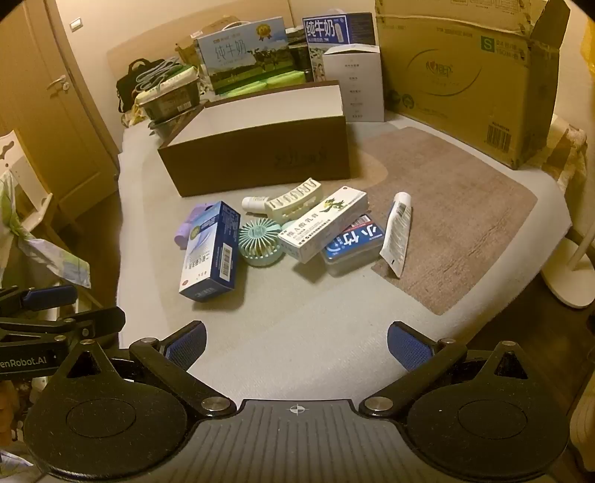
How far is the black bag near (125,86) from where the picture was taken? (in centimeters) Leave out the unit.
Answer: 124
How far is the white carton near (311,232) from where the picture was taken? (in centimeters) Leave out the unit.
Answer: 32
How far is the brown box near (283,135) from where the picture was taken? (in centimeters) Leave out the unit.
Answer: 41
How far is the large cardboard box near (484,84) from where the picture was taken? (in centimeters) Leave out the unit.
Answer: 36
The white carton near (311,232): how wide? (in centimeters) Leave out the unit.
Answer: 5
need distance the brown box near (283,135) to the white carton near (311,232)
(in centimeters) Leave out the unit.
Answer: 20
